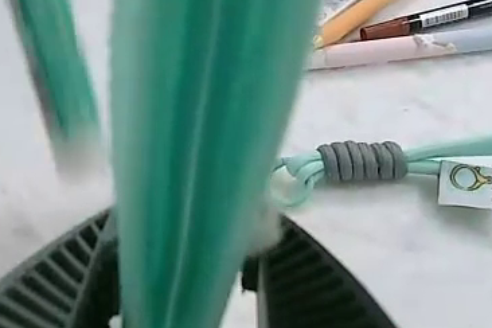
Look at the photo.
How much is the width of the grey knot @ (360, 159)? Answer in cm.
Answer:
Somewhere near 1.8 centimeters.
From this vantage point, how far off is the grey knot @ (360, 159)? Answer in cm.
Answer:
About 27.4 centimeters.
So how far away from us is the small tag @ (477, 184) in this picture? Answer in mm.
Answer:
Close to 256 millimeters.
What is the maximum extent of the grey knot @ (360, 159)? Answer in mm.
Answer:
I'd put the grey knot @ (360, 159) at 36 millimeters.
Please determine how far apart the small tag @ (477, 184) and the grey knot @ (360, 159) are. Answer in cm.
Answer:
The distance is about 4.7 centimeters.
